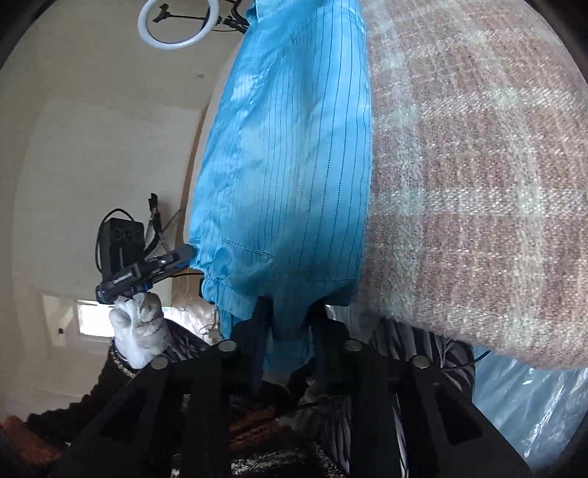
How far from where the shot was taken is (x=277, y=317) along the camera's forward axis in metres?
0.110

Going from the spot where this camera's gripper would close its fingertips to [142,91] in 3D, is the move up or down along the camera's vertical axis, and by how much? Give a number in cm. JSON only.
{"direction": "up", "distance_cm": 182.7}

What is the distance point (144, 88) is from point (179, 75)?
560 millimetres

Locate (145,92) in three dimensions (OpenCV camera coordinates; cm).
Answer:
(-169.5, -178.8, 178.0)

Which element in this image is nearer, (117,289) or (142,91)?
(117,289)

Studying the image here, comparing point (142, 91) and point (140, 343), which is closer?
point (140, 343)

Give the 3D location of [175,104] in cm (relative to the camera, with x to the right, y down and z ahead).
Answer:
(-142.3, -173.6, 214.8)

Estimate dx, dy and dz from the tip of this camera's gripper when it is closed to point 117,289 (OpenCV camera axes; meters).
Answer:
(-0.196, 0.014, 0.066)

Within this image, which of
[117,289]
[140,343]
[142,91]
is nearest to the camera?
[117,289]

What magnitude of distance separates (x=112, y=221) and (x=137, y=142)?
2.559 metres

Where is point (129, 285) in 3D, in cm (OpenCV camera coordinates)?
(-18.0, 4.5, 20.4)

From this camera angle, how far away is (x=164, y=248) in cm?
195.4

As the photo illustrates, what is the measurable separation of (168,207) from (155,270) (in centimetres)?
243.3

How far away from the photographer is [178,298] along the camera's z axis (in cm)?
188.1

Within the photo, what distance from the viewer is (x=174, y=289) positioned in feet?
6.679

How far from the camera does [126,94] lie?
1.726m

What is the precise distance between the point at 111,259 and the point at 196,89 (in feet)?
8.074

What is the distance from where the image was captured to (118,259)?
249 millimetres

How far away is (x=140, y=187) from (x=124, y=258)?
239.6 centimetres

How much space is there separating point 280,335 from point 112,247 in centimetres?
27.6

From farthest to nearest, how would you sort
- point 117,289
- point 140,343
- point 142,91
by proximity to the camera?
point 142,91 > point 140,343 > point 117,289

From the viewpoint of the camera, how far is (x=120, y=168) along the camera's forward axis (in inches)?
74.38

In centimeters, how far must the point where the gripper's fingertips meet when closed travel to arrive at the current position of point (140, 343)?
25.4

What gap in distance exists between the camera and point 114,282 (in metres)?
0.195

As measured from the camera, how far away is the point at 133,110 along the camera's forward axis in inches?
72.91
